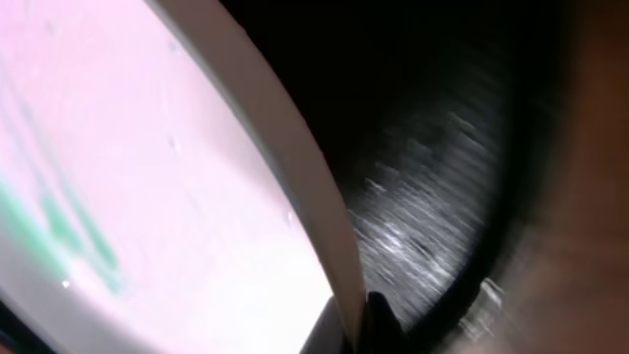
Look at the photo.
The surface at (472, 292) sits 18.3 centimetres from the camera.
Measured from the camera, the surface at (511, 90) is 14.9 centimetres away.
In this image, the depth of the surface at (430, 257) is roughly 18.3 centimetres.
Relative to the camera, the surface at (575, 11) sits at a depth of 13.5 centimetres.
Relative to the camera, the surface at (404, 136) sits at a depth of 16.8 centimetres.
